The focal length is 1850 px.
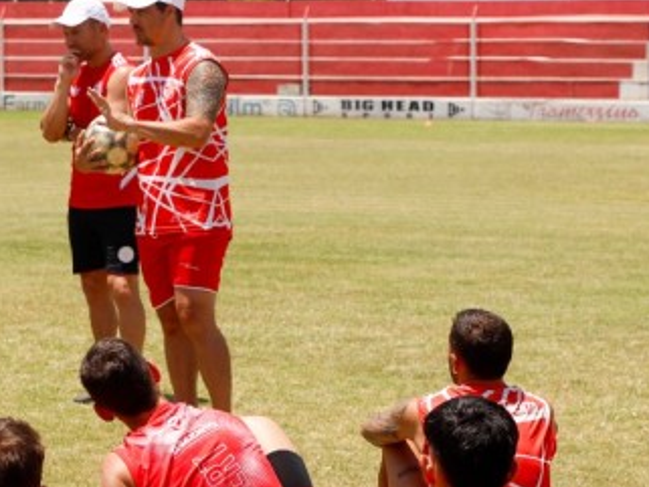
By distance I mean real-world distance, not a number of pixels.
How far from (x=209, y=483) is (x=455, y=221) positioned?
13.6 meters

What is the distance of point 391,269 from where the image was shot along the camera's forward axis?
49.3ft

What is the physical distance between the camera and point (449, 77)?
170 feet

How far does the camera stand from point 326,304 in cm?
1318

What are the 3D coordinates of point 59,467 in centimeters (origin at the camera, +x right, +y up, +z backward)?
(-117, -99, -814)

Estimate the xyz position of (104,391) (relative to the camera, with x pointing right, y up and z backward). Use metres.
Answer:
(-0.67, -0.45, -5.65)

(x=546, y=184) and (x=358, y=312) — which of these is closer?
(x=358, y=312)

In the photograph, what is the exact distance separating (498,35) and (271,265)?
1450 inches

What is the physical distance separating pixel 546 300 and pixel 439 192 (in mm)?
9062

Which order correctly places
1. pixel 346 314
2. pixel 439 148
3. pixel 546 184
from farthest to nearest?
pixel 439 148
pixel 546 184
pixel 346 314

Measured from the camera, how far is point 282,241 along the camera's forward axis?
17.2 meters

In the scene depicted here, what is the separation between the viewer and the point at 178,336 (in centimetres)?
926

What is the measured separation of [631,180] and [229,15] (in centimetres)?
3497

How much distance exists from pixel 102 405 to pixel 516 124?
34272mm

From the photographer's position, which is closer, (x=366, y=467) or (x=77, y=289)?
(x=366, y=467)

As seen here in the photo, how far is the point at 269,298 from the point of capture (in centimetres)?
1347

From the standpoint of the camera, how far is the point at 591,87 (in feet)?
162

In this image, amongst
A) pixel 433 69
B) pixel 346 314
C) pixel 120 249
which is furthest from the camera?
pixel 433 69

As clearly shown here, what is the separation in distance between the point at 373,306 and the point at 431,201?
835cm

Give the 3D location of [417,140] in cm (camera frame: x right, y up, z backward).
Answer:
(167, 187, -3388)

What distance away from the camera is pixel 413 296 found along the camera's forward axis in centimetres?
1357

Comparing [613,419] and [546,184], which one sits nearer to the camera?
[613,419]

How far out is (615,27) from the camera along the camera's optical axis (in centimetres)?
4980
